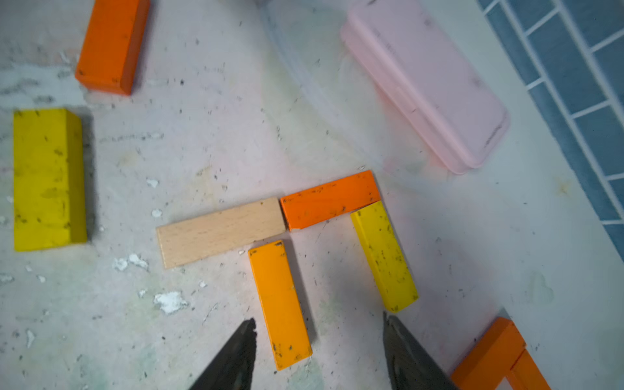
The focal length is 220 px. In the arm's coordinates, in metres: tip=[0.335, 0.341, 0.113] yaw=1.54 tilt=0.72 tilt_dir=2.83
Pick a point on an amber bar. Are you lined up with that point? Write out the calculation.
Amber bar: at (280, 303)
Spot straight below the gripper: (290, 294)
Gap right in the picture ~ -0.008 m
Gap up in the picture ~ -0.006 m
Picture right, in the arm's axes = (cos(yaw), sin(yaw)) = (cos(1.54), sin(1.54)) = (0.031, 1.000)
Picture up, in the arm's axes = (-sin(yaw), cos(yaw)) = (-1.000, 0.031)
Move = gap right * picture right + gap up * picture up = -0.008 * (0.031, 1.000) + (-0.006) * (-1.000, 0.031) = (0.006, -0.008) m
Target = tip + move = (0.335, 0.341) + (0.006, -0.008) = (0.341, 0.333) m
Distance to move = sqrt(0.006**2 + (-0.008)**2) = 0.010 m
Lined up (within 0.02 m)? 0.010 < 0.02, so yes
